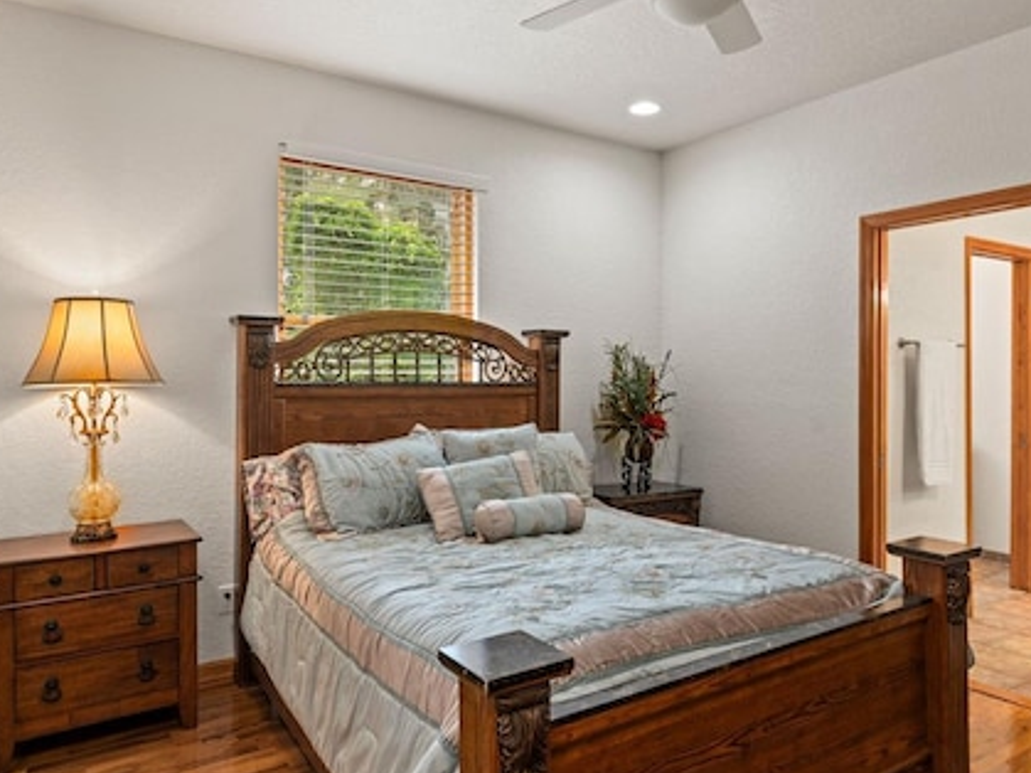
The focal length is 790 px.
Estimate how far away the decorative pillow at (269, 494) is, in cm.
319.3
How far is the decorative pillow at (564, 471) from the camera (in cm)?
356.2
